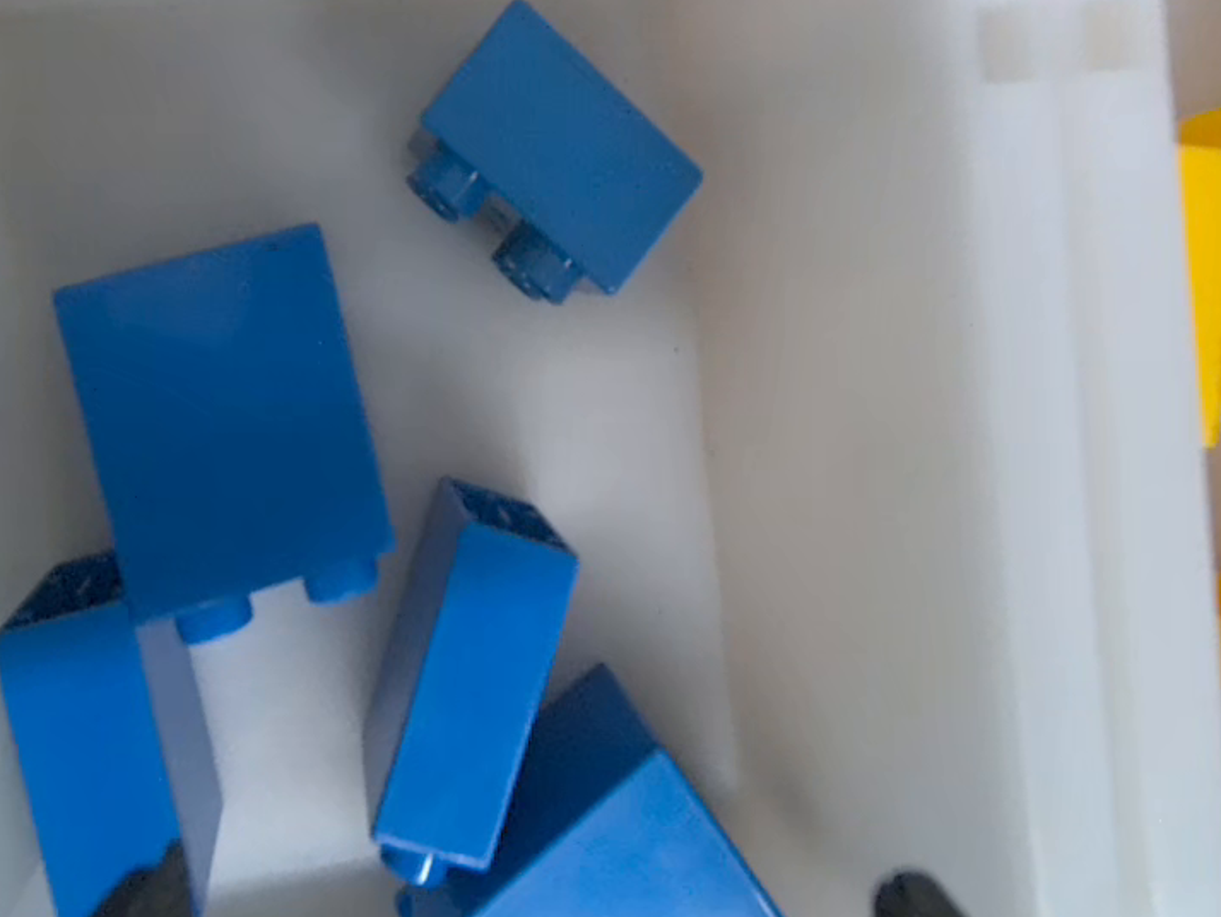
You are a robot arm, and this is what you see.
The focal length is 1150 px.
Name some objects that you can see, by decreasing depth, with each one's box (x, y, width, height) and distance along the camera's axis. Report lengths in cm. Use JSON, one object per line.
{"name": "blue toy brick", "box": [410, 0, 291, 303], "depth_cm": 14.3}
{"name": "blue toy brick", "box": [364, 477, 214, 407], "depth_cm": 14.2}
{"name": "blue toy brick", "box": [55, 226, 340, 416], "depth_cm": 13.6}

